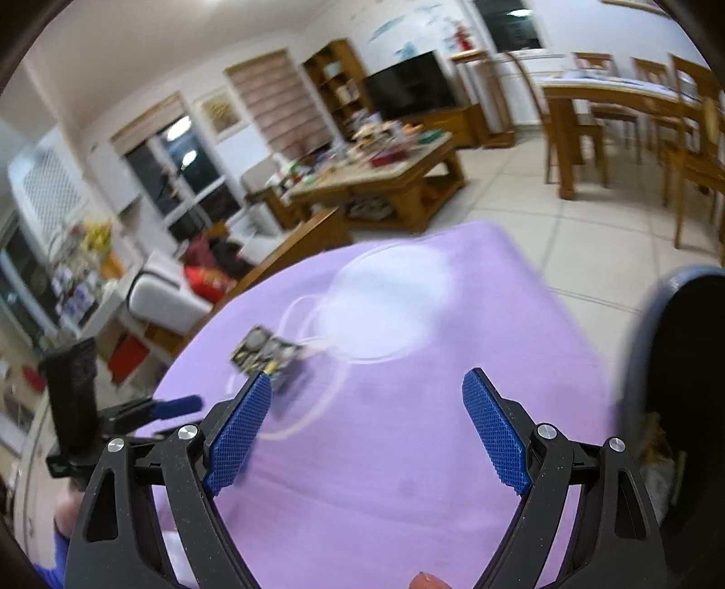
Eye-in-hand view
The range from the camera to the spot at pixel x=524, y=245 is 1.32 m.
Between the spot at pixel x=197, y=129 and the spot at pixel x=482, y=76, the one more in the foreground is the spot at pixel x=482, y=76.
The camera is separated from the spot at pixel x=522, y=89 by 2.07 m.
The camera sees the spot at pixel x=426, y=453 at a depth of 0.16 m.
